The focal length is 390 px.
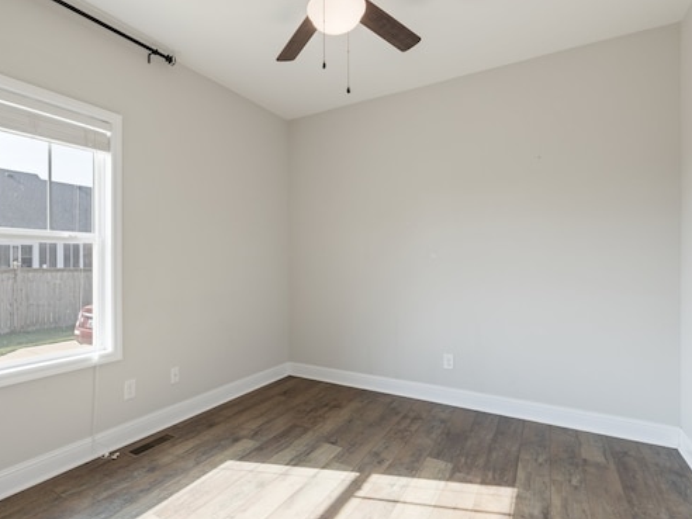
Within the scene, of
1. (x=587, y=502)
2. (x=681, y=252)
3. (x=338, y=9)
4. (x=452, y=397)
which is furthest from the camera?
(x=452, y=397)

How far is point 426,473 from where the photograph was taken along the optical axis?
7.71ft

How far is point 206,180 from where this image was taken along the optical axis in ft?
10.5

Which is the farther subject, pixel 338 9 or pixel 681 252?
pixel 681 252

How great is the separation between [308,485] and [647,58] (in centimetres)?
353

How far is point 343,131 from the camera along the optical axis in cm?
402

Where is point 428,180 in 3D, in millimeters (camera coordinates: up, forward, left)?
(693, 3614, -709)

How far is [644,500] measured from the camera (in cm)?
219

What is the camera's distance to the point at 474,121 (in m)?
3.44

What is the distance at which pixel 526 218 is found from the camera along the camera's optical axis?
3.25m

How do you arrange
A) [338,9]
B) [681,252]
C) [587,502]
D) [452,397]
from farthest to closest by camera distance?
[452,397] > [681,252] > [587,502] > [338,9]

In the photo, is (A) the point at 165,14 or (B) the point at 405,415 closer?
(A) the point at 165,14

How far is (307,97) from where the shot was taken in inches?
148

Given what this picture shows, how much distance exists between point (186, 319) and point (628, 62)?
3.69 metres

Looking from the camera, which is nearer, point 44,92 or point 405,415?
point 44,92

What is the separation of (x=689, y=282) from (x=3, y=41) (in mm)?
4217

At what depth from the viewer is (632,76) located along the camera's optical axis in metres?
2.97

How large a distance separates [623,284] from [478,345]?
107 centimetres

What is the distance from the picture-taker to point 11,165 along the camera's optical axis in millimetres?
2011

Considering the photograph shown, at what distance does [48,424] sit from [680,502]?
3463mm

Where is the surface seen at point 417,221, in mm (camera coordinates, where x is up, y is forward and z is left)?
(337, 3657, -622)

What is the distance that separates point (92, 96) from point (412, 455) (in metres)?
3.08

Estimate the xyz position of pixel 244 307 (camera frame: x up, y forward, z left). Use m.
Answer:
(-0.46, 3.65, 0.99)
